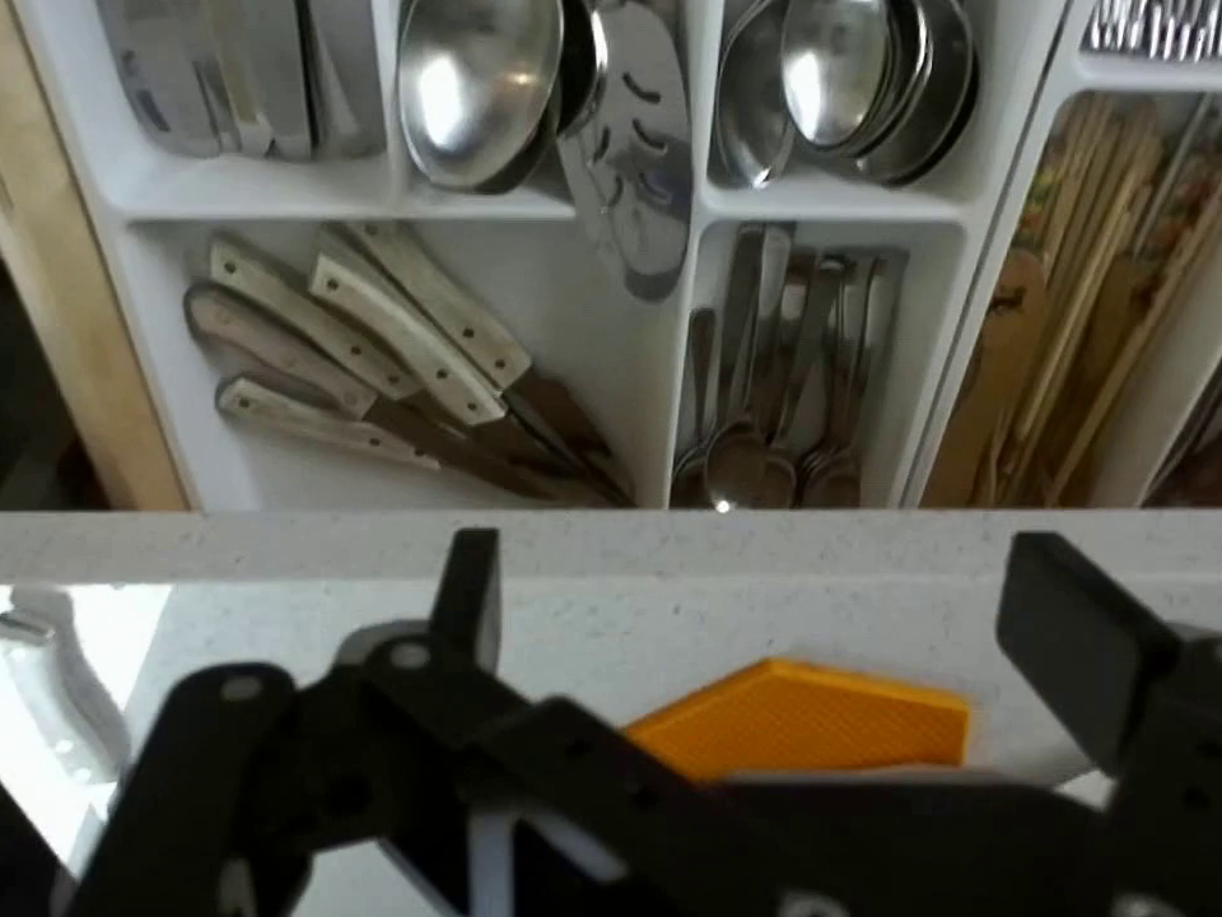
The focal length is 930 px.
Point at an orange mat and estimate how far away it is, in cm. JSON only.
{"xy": [807, 721], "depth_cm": 40.9}
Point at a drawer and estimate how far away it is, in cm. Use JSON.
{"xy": [24, 255], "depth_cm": 34.7}
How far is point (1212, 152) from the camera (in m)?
0.39
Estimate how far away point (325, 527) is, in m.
0.37
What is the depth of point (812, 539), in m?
0.37
